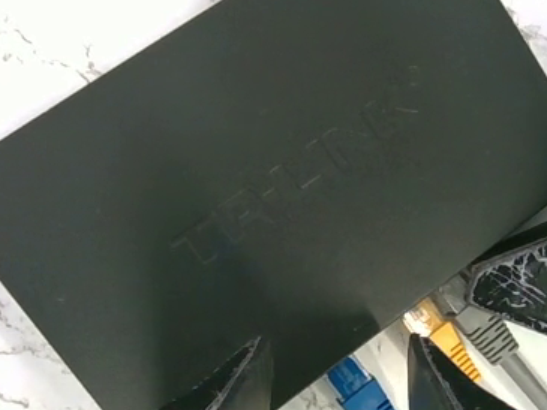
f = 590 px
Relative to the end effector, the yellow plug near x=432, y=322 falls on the right.
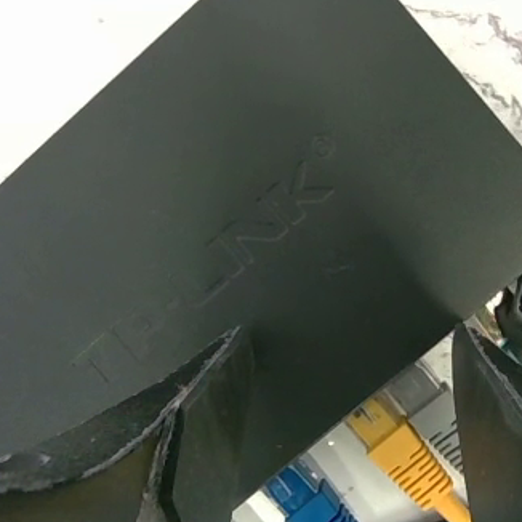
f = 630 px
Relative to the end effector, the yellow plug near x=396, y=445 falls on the right.
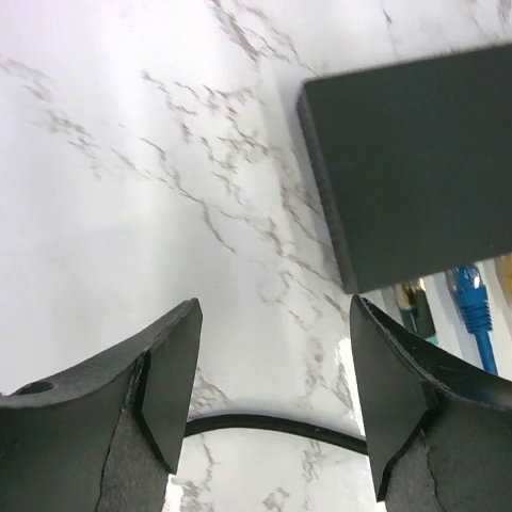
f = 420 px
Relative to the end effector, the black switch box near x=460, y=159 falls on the right.
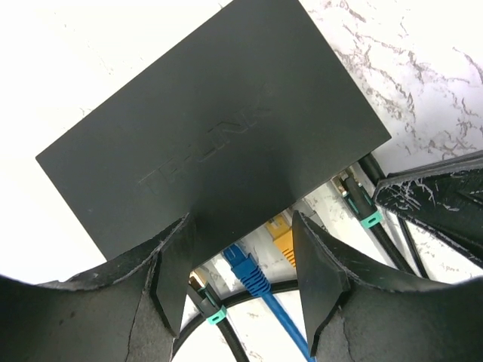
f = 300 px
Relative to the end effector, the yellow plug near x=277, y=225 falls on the right.
